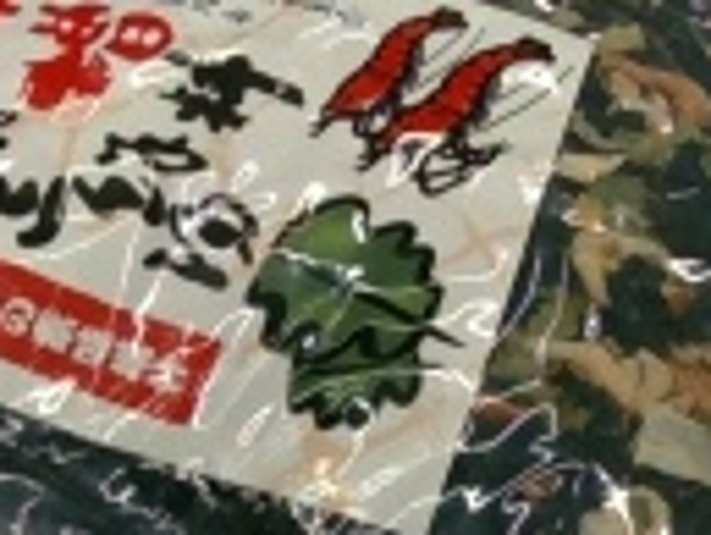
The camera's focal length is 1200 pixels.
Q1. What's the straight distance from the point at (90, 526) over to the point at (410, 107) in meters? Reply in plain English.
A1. The distance of the point at (90, 526) from the point at (410, 107) is about 0.082 m.

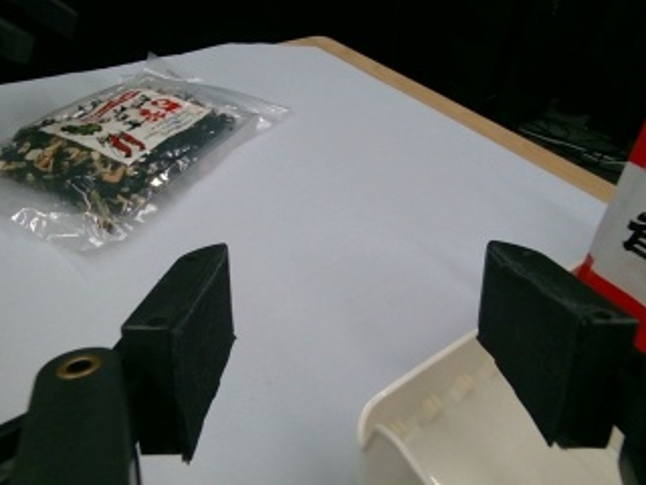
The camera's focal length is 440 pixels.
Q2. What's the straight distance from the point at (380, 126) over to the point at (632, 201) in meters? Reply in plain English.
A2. The distance of the point at (380, 126) from the point at (632, 201) is about 0.293 m.

